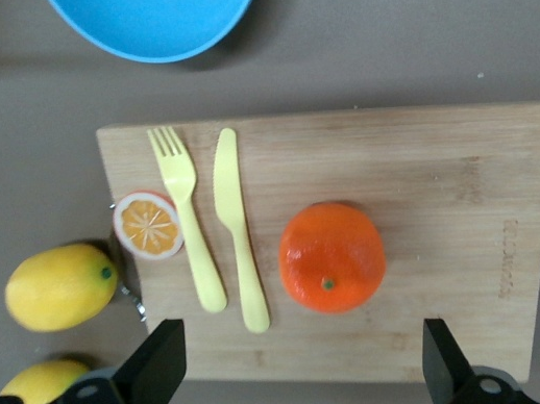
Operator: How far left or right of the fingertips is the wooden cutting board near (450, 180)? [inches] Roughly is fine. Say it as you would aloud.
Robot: four inches to the right
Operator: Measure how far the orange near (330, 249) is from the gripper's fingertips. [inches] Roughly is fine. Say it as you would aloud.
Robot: four inches
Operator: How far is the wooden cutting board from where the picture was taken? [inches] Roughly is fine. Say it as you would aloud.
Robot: eleven inches
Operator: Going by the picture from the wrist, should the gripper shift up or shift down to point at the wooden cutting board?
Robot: up
